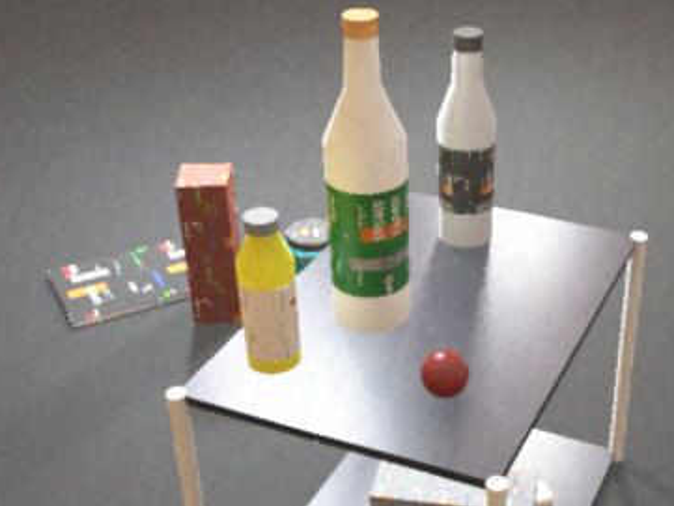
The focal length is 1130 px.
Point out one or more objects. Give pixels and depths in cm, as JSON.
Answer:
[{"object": "ball", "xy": [445, 374], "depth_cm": 97.0}, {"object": "book", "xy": [122, 282], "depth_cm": 179.9}]

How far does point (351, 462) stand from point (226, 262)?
39.4 centimetres

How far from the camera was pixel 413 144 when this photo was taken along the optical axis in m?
2.22

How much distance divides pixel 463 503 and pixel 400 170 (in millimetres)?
407

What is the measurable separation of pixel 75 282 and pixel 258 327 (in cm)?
85.7

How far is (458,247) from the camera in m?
1.23

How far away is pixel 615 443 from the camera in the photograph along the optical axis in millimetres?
1368

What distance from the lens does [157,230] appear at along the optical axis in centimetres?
196.4

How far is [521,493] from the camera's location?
4.026ft

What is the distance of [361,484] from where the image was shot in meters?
1.36

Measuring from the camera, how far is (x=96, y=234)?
1.96m

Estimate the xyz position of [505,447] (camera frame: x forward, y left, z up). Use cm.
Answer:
(93.3, -14.0, -16.2)

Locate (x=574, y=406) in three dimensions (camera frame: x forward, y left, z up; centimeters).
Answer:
(148.3, -31.6, -20.4)

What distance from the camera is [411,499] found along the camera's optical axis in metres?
1.23
